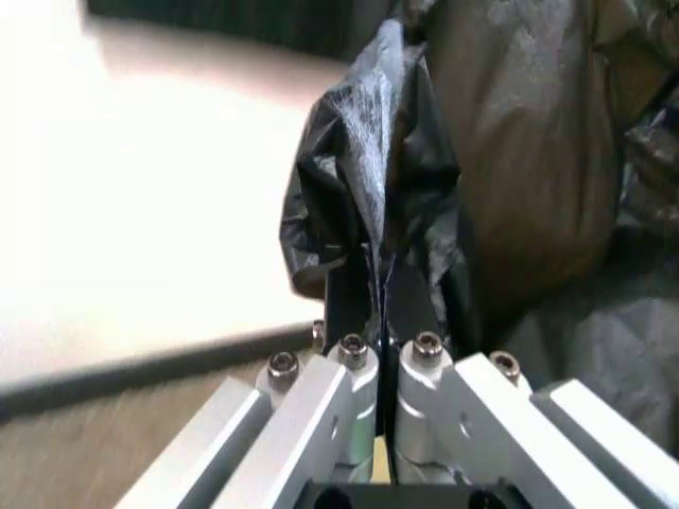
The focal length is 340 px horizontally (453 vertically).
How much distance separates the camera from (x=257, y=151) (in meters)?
0.393

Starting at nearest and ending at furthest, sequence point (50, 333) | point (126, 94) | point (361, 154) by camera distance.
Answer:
point (361, 154), point (126, 94), point (50, 333)

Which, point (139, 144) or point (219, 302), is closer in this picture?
point (139, 144)

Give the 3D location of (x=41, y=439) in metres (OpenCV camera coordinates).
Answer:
(-0.387, 0.180, 0.456)

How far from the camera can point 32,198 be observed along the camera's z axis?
0.320m

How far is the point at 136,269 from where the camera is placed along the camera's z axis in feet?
1.321

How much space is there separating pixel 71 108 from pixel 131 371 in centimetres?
29.0

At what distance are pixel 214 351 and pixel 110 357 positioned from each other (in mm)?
135

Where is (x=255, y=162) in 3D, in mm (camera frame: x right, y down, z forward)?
(-92, -83, 399)

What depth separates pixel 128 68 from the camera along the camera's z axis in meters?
0.316

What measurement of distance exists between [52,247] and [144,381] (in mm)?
210

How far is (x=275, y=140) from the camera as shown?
39.8cm

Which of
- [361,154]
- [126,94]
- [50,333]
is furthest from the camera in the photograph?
[50,333]

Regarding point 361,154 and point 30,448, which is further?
point 30,448

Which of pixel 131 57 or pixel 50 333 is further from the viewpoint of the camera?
pixel 50 333

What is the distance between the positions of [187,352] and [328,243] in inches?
17.64

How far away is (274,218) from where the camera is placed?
1.483ft

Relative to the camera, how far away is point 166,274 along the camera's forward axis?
423mm

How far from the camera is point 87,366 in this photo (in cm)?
44.5

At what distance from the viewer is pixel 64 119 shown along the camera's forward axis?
29.9 cm

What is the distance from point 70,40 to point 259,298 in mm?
312

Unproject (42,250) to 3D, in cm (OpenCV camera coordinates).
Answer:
(-29.5, -0.6, 34.7)

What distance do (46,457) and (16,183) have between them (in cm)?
29.4
